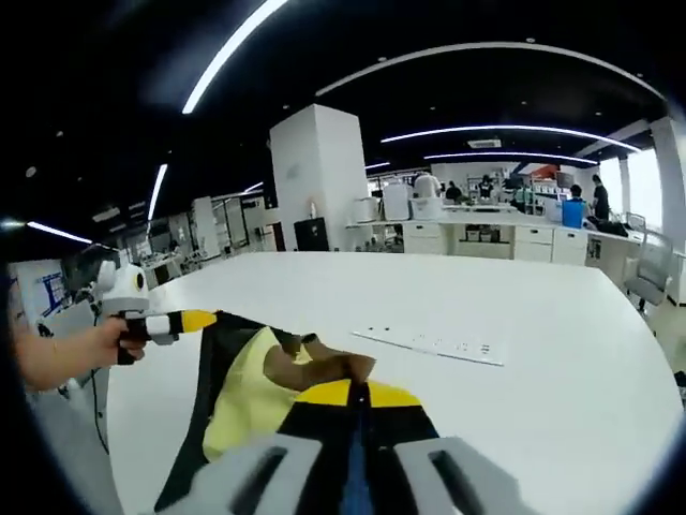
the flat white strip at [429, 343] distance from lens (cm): 38.4
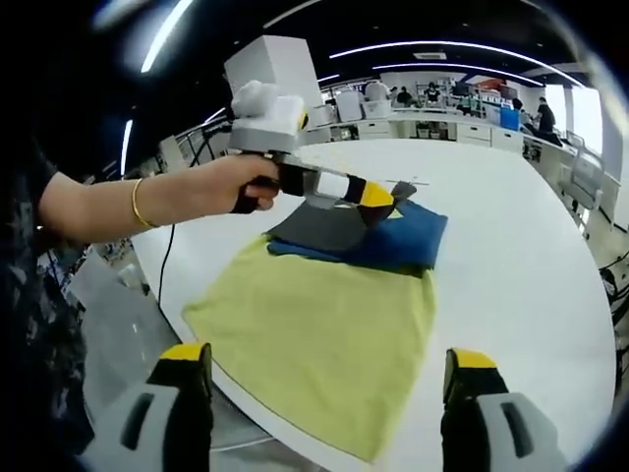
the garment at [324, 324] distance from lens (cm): 23.9
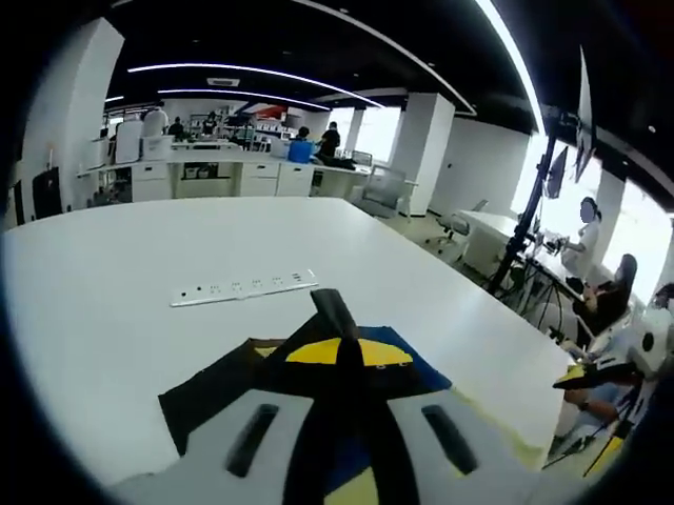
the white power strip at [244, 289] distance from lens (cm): 37.5
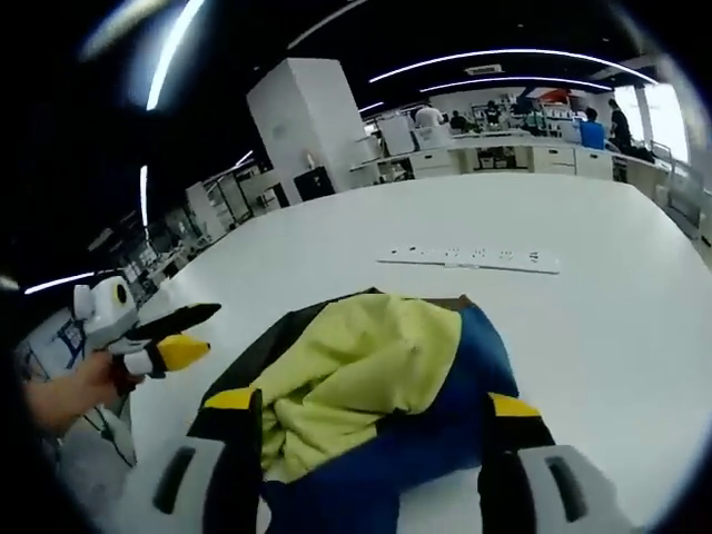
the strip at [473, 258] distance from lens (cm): 32.4
